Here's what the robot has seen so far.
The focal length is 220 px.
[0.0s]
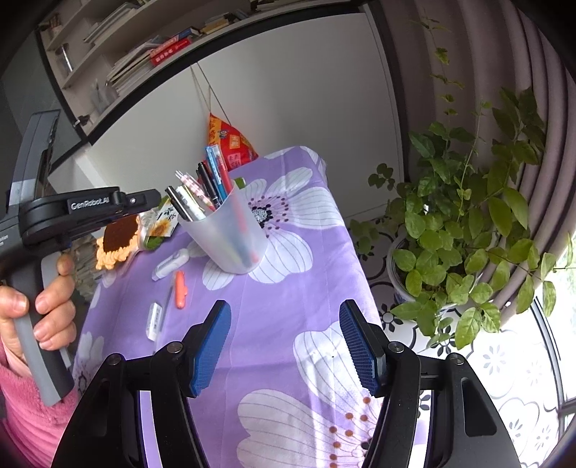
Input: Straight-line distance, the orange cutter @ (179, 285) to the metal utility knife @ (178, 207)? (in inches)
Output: 4.6
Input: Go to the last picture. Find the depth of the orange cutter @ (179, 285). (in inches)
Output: 11.1
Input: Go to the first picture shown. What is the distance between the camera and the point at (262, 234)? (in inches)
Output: 10.7
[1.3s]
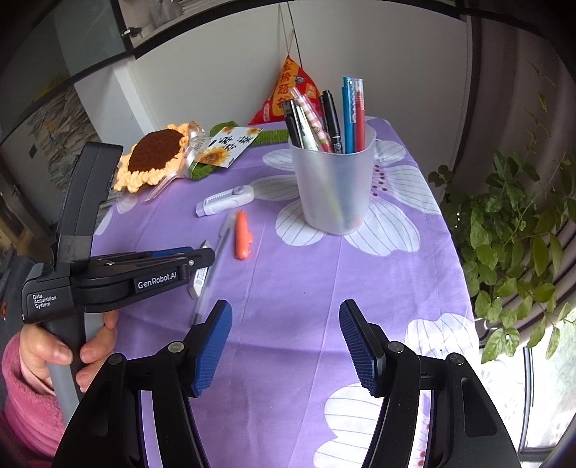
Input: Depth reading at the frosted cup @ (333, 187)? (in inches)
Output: 6.8
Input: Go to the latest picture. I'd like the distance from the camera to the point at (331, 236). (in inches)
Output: 8.8
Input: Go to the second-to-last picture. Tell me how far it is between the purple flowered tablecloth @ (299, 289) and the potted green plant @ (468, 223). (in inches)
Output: 14.6
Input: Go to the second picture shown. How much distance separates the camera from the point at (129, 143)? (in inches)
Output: 23.4
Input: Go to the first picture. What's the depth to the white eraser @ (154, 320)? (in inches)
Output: 9.9
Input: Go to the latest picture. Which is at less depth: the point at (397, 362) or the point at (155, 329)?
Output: point at (397, 362)
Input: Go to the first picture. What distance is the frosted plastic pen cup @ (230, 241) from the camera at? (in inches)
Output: 9.0
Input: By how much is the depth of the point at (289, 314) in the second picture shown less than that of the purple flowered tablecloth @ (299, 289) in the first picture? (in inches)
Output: 1.8
